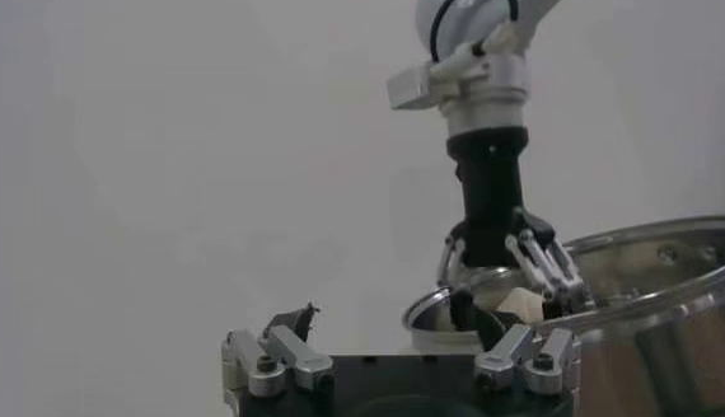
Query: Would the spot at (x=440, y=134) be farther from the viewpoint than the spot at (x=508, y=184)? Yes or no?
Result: yes
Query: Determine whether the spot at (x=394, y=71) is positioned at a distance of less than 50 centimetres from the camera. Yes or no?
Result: no
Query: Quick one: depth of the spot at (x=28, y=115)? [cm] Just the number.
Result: 59.1
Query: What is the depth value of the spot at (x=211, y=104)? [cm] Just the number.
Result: 62.6
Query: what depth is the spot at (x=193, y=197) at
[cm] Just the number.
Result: 61.9
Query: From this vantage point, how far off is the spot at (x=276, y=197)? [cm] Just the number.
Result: 63.4
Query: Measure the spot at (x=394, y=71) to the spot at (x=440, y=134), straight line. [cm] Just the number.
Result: 12.2
